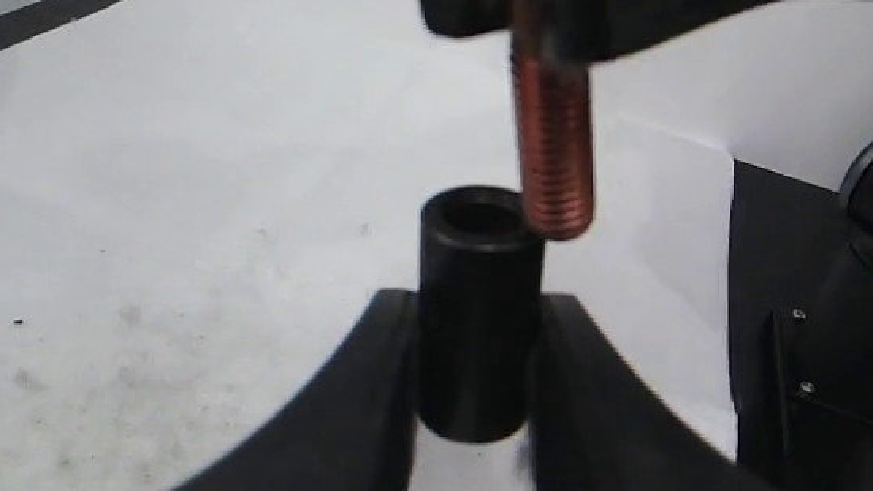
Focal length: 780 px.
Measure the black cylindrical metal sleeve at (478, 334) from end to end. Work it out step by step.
Actual size ≈ 3.8 cm
Endpoints: (475, 443), (484, 188)
Apparent size = √((484 − 475)² + (443 − 188)²) = 255 px
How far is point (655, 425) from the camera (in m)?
0.081
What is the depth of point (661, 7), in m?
0.081
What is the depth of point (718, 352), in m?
0.489
